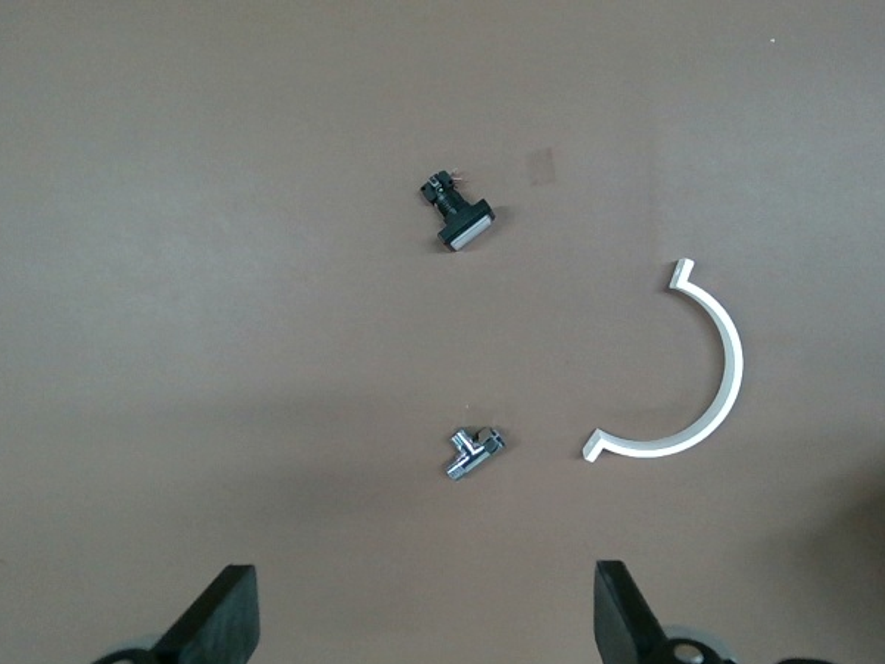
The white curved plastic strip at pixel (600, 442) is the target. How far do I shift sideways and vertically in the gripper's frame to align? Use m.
0.129 right, 0.041 down
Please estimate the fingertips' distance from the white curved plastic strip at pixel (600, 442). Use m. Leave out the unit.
0.364
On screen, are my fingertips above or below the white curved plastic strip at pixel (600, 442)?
below
